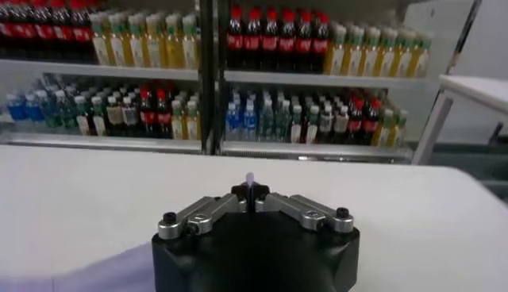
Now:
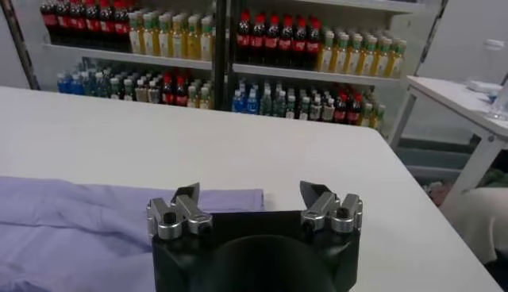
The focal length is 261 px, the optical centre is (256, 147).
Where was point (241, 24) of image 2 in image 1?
[232, 23]
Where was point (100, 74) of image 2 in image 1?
[61, 93]
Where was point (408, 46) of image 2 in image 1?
[434, 39]
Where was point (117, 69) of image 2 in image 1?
[84, 85]
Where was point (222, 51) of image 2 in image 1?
[210, 57]
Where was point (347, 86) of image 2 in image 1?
[360, 91]
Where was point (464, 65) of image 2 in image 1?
[487, 58]
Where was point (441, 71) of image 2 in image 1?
[461, 66]
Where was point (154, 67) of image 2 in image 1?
[129, 80]
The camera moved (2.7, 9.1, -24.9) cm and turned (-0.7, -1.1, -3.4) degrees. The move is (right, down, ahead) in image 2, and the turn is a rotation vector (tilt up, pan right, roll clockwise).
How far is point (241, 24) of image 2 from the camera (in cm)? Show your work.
In image 1: (232, 23)
Lens distortion: small
Without the rotation = (232, 23) rotated by (0.7, 1.1, 3.4) degrees = (244, 18)
Shift in y = 18 - 24 = -6 px, too small to triangulate
Depth by eye: about 128.9 cm
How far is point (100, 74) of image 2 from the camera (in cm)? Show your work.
In image 1: (61, 93)
Lens distortion: small
Without the rotation = (61, 93) rotated by (0.7, 1.1, 3.4) degrees = (72, 79)
Shift in x = 72 - 100 = -28 px
Pixels from centre = 72 - 256 = -184 px
Depth = (focal length * move right - pixels from centre * move ahead) / shift = (261 * 2.7 - (-184) * (-24.9)) / (-28) = (704.7 - 4581.6) / (-28) = -3876.9 / (-28) = 138.5 cm
